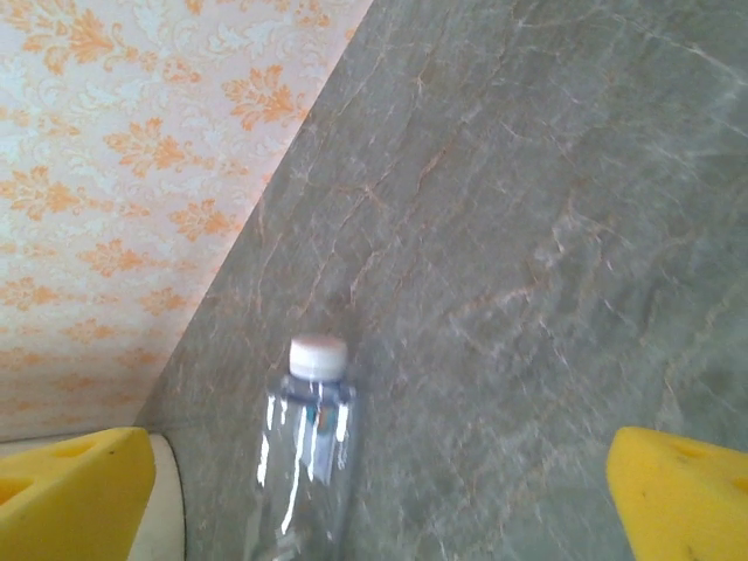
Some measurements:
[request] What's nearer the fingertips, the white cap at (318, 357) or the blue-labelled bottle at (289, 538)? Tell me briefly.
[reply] The white cap.
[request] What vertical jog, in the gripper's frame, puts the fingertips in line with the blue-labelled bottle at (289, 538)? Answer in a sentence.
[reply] The gripper should go 242 mm down.
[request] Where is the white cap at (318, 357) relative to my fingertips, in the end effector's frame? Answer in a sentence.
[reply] The gripper should go 33 mm left, 76 mm down and 136 mm forward.
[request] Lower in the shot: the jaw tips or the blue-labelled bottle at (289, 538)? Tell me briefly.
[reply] In the shot, the blue-labelled bottle at (289, 538) appears lower than the jaw tips.
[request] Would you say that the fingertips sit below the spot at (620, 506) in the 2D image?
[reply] No.
